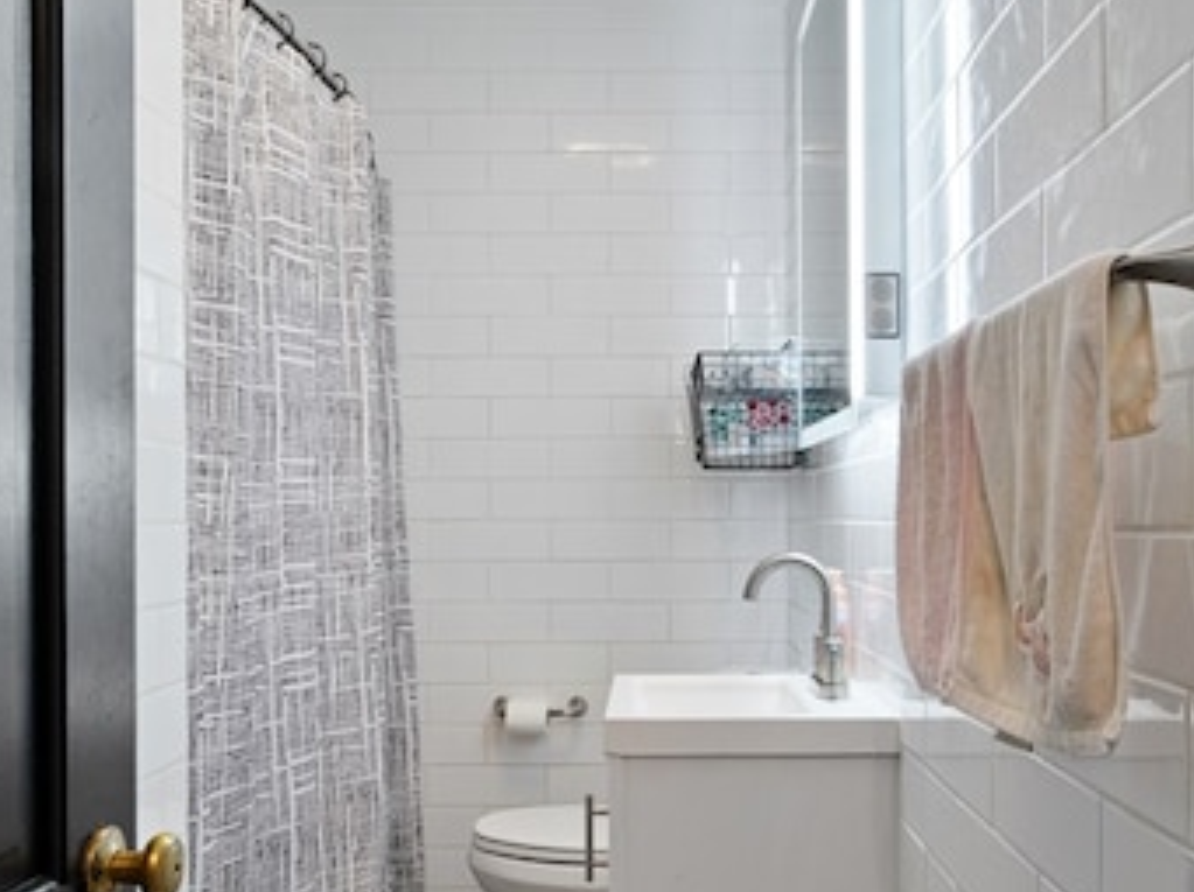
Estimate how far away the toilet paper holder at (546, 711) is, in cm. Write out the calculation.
Endpoints: (492, 713), (587, 713)
True span ≈ 23.8 cm
Span in the image = 587 - 492 = 95 px
Focal length ≈ 1260 px
Distance = focal length · true span / span in the image = 1260 · 23.8 / 95 = 315.7 cm
